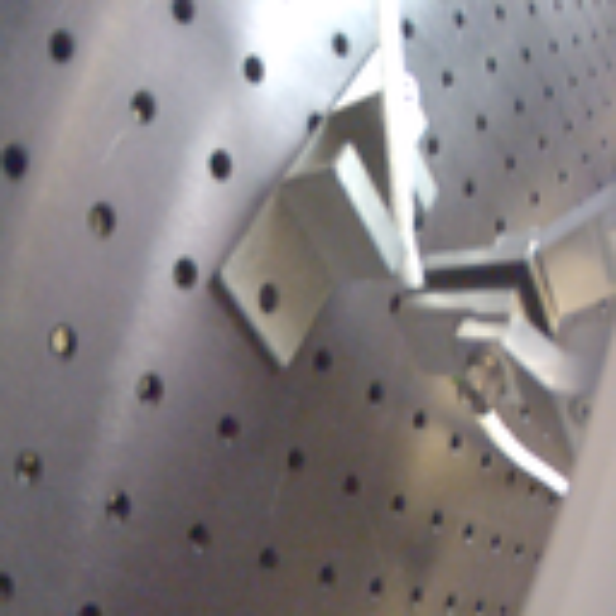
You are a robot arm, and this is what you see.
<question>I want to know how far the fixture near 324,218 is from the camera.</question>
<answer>0.139 metres</answer>
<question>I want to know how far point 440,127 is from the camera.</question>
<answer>0.189 metres</answer>
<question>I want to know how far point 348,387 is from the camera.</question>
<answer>0.165 metres</answer>
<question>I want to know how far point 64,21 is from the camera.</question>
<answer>0.109 metres</answer>
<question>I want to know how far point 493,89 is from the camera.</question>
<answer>0.211 metres</answer>
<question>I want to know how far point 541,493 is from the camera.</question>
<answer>0.247 metres</answer>
